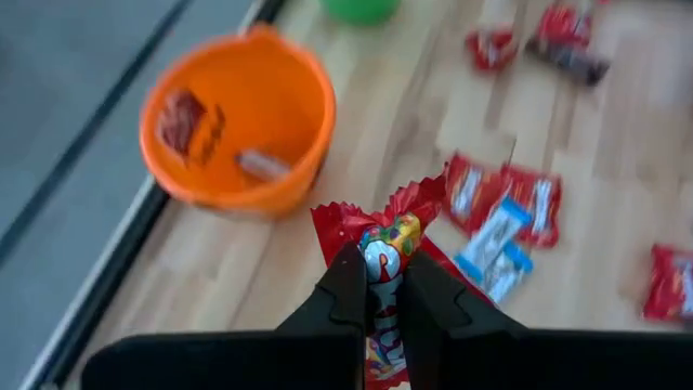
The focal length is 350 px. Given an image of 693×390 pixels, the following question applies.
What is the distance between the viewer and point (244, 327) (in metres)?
0.37

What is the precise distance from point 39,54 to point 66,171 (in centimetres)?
69.9

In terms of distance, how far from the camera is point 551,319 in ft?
1.14

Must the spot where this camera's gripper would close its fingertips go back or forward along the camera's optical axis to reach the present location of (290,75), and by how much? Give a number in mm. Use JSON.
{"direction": "forward", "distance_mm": 229}

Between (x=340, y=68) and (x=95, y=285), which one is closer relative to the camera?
(x=95, y=285)

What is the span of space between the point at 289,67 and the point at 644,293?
41.5 cm

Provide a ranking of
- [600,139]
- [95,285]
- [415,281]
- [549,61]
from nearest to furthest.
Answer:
[415,281] < [95,285] < [600,139] < [549,61]

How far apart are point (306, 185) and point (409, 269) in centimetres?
22.4

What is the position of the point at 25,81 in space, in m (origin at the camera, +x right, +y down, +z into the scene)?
(-1.512, -0.545, 1.621)

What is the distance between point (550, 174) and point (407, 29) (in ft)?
0.88

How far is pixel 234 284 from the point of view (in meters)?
0.38

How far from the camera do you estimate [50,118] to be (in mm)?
1542

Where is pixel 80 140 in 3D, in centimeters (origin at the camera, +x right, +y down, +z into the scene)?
(-115.3, -25.0, 148.8)

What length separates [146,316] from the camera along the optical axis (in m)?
0.38

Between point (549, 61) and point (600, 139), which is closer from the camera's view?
point (600, 139)

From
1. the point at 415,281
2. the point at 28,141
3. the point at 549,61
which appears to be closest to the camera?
the point at 415,281

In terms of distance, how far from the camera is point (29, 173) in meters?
1.45

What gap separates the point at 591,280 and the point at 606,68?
261 millimetres

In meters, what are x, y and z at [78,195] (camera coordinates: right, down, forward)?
(-1.092, -0.012, 1.399)

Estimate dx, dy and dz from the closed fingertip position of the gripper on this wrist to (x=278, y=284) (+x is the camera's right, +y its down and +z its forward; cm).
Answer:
(-8.6, 7.3, 26.8)

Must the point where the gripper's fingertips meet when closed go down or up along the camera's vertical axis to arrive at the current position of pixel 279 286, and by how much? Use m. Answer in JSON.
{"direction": "down", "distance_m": 0.075}

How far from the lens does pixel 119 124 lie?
1500 millimetres

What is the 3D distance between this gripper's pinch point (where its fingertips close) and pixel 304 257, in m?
0.29

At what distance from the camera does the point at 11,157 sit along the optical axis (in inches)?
58.55

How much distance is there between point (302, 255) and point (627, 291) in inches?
13.21

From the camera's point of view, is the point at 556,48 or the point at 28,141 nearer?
the point at 556,48

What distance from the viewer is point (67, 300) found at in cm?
125.6
